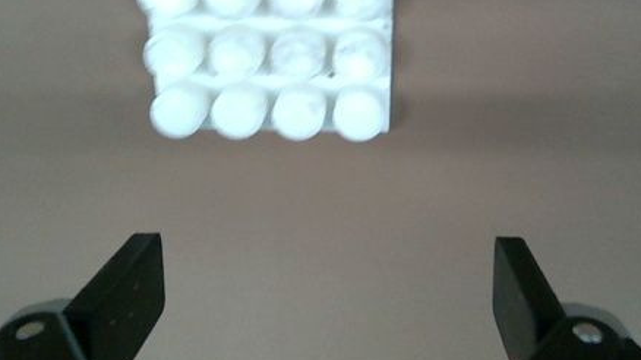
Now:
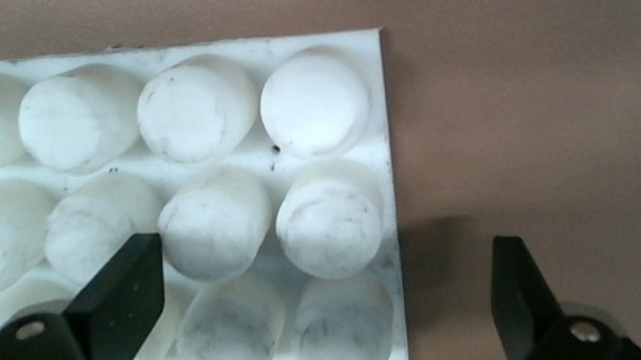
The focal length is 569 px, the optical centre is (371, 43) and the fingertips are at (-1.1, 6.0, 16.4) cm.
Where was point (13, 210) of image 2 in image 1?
out of view
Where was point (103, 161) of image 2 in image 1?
out of view
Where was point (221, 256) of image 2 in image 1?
[301, 7]
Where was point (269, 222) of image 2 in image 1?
out of view
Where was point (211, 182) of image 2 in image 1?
out of view
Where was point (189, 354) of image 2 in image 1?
[278, 59]
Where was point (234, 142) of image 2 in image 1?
out of view
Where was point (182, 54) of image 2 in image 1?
out of view
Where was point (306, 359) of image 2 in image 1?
[342, 64]
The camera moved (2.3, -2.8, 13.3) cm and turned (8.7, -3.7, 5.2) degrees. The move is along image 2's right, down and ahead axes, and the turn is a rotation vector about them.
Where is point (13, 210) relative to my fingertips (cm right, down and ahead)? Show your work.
In image 1: out of view, so can't triangulate
Estimated depth ≈ 15.3 cm
Right of the camera = (x − centre x) × depth ÷ focal length = (13 − 371) × 15.3 ÷ 569 = -9.6 cm
Down from the camera = (y − centre y) × depth ÷ focal length = (210 − 43) × 15.3 ÷ 569 = 4.5 cm
From the fingertips = (right, down, depth) − fingertips = (-9.6, 4.5, 15.3) − (-1.1, 6.0, 16.4) = (-8.5, -1.5, -1.1) cm
Would the fingertips close on that exact spot? no
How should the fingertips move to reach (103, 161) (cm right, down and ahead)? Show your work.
In image 1: out of view, so can't triangulate
Estimated depth ≈ 14.6 cm
Right of the camera = (x − centre x) × depth ÷ focal length = (103 − 371) × 14.6 ÷ 569 = -6.9 cm
Down from the camera = (y − centre y) × depth ÷ focal length = (161 − 43) × 14.6 ÷ 569 = 3.0 cm
From the fingertips = (right, down, depth) − fingertips = (-6.9, 3.0, 14.6) − (-1.1, 6.0, 16.4) = (-5.8, -3.0, -1.8) cm
Would the fingertips close on that exact spot? no
